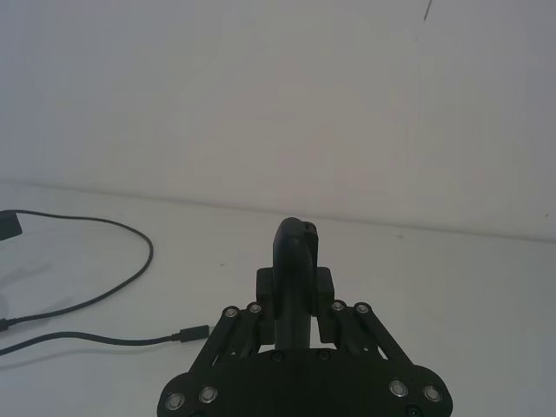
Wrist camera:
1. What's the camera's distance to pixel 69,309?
34.8 cm.
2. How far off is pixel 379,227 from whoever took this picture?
52.3 cm.
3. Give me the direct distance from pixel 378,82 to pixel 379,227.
21.0 cm.
